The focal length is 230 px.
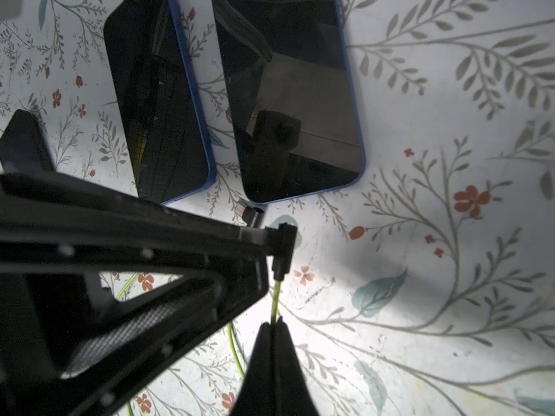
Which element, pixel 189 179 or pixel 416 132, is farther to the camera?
pixel 189 179

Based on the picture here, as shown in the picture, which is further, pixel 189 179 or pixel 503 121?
pixel 189 179

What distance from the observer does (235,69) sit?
142 millimetres

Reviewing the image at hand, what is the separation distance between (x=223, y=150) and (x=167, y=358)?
0.12 metres

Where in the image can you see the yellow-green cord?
(274, 299)

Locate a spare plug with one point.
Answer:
[250,212]

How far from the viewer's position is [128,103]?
0.18m

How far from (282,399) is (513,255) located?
0.363 ft

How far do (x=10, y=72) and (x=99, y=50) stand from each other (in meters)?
0.16

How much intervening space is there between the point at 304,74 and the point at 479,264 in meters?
0.12

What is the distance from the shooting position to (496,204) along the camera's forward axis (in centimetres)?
10.2

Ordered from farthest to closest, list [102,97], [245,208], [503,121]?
[102,97] → [245,208] → [503,121]

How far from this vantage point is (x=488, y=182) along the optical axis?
10.3cm

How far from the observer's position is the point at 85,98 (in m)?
0.21

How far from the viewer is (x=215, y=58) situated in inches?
6.16

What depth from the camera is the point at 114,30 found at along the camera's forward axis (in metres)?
0.18

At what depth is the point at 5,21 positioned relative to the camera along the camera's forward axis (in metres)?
0.26

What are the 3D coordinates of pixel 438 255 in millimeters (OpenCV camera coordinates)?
(76, 21, 111)

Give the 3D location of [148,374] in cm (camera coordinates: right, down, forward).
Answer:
(-3.3, 4.0, 6.1)
